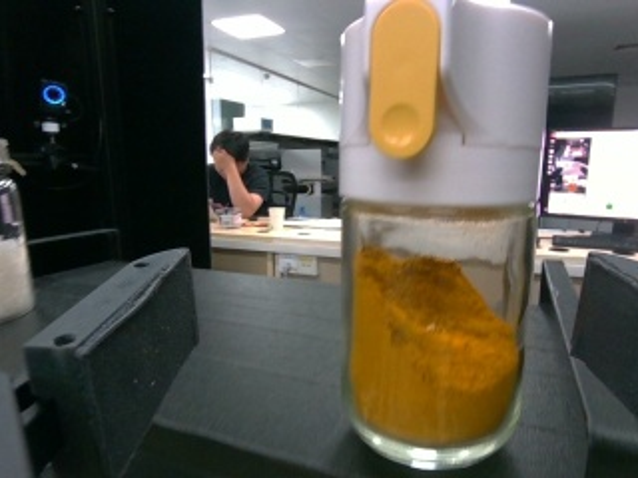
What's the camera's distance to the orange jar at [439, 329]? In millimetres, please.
120

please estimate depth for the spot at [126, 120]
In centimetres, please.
138.7

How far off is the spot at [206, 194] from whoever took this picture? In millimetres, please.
1354

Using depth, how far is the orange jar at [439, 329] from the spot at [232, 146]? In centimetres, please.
199.8

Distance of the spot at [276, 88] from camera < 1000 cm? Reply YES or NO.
YES

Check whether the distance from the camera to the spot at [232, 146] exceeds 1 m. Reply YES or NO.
YES

